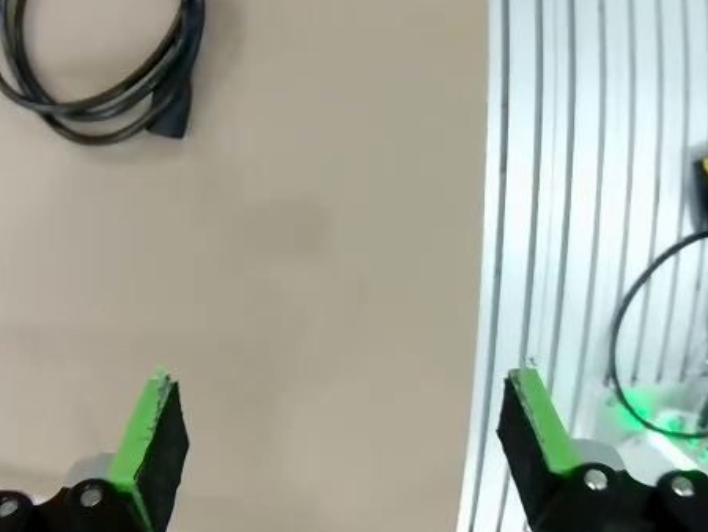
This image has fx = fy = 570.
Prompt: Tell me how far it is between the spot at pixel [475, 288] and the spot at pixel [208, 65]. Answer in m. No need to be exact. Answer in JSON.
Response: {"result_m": 0.21}

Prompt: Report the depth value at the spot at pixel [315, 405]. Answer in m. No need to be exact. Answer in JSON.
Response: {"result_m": 0.36}

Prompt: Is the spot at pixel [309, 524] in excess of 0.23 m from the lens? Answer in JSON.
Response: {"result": true}

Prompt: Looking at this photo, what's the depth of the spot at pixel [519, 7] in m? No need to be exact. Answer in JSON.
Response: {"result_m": 0.44}

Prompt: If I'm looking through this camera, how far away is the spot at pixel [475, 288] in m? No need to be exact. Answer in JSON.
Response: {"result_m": 0.34}

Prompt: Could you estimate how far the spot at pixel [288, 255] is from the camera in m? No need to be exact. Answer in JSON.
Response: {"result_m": 0.34}

